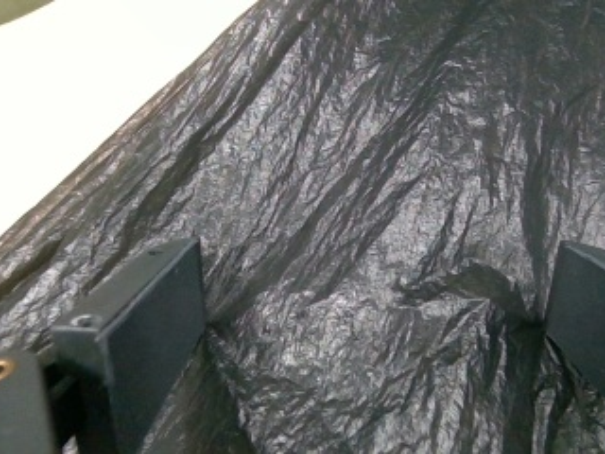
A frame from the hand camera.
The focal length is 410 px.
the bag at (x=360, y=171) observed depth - 11.9 centimeters.
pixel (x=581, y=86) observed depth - 13.0 centimeters.
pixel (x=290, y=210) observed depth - 11.5 centimeters.
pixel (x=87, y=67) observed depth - 15.0 centimeters.
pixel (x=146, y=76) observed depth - 14.5 centimeters.
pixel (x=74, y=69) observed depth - 15.0 centimeters.
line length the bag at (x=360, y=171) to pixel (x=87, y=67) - 10.5 centimeters.
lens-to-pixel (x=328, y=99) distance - 13.4 centimeters.
